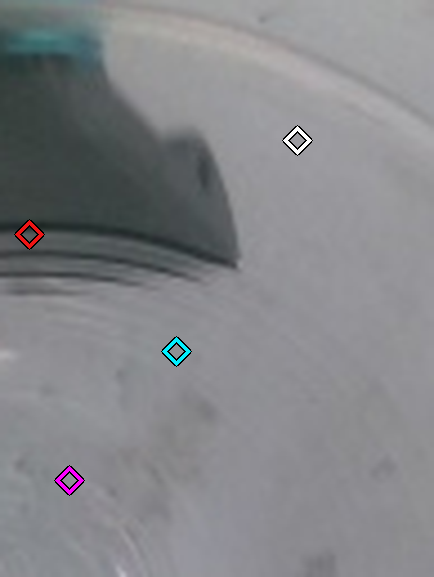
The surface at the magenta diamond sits 14 centimetres from the camera.
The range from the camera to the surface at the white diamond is 16 centimetres.
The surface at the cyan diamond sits 15 centimetres from the camera.
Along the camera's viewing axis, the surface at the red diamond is 14 centimetres out.
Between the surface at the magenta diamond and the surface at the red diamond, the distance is 4 centimetres.
